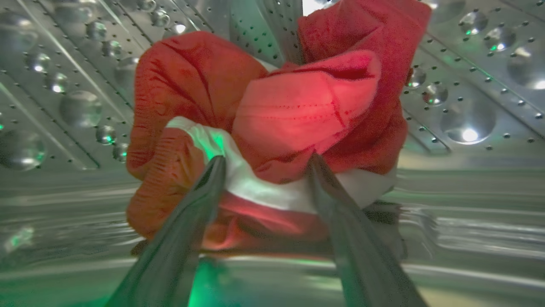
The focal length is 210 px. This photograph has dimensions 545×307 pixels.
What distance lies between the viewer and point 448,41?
233 millimetres

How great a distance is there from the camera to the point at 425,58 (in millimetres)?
239

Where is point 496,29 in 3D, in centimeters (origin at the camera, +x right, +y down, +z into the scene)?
(24.9, -13.2, 21.4)

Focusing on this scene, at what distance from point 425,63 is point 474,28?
64 millimetres

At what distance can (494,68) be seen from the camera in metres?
0.218

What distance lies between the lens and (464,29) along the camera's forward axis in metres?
0.226

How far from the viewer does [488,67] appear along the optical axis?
0.220 metres

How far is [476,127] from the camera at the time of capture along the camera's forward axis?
0.226 metres

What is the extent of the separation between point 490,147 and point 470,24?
141mm

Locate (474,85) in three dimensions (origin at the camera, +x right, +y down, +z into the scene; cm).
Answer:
(23.2, -7.2, 22.9)

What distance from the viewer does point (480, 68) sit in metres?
0.225

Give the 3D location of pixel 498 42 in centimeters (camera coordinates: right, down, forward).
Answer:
(25.0, -11.6, 21.3)

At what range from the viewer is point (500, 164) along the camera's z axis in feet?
0.699

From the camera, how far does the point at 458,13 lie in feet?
0.742
